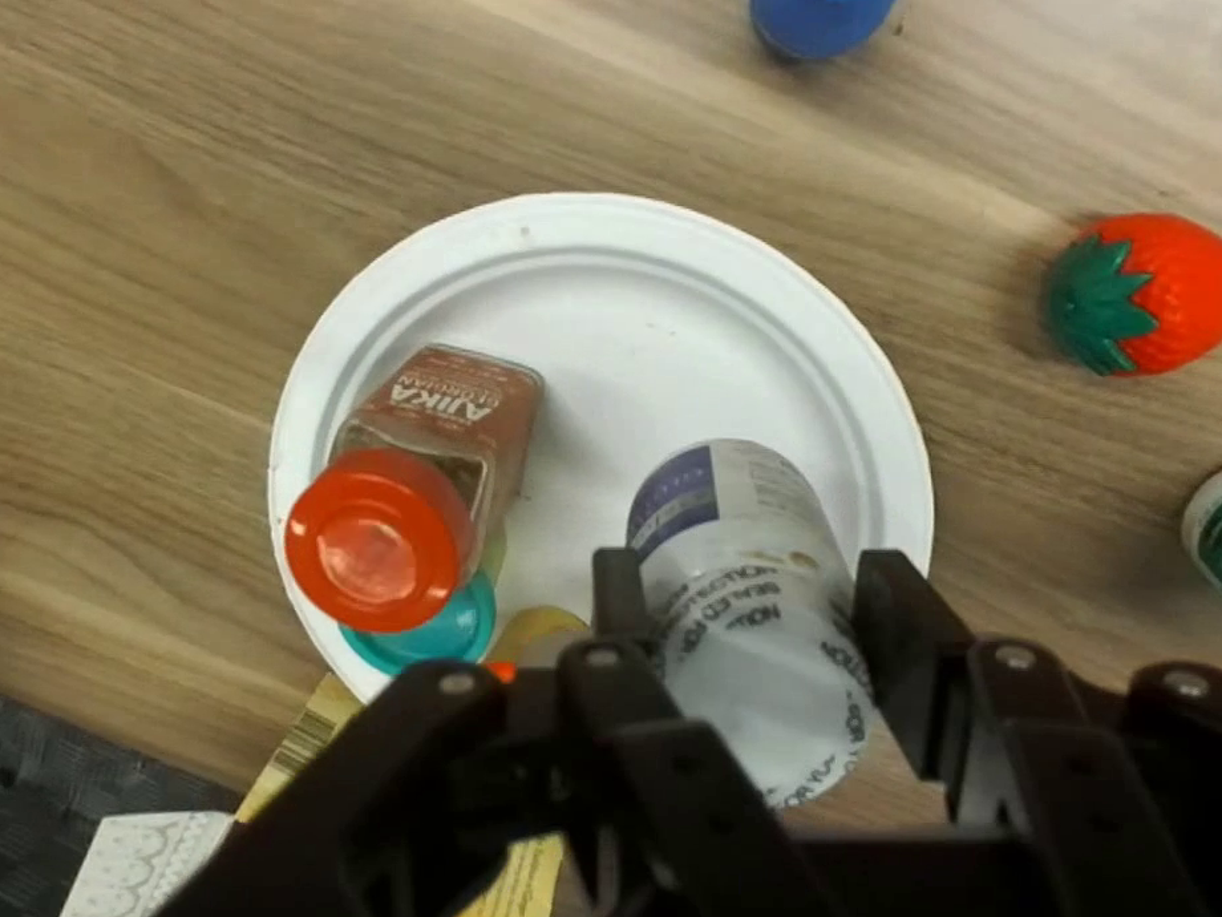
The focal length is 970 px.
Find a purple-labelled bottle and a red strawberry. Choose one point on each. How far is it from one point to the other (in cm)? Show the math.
Purple-labelled bottle: pixel (764, 618), depth ≈ 15.2 cm
Red strawberry: pixel (1170, 295), depth ≈ 24.3 cm
Gap in the image plane ≈ 13.7 cm
Depth gap = 24.3 - 15.2 = 9.1 cm
Distance = √(gap in the image plane² + depth gap²) = √(13.7² + 9.1²) = 16.4 cm
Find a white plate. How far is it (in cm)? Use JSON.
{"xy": [651, 314], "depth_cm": 30.6}
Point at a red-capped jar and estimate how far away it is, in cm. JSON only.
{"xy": [444, 453], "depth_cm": 24.5}
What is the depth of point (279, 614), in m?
0.376
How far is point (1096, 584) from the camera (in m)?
0.321
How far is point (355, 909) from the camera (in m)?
0.087
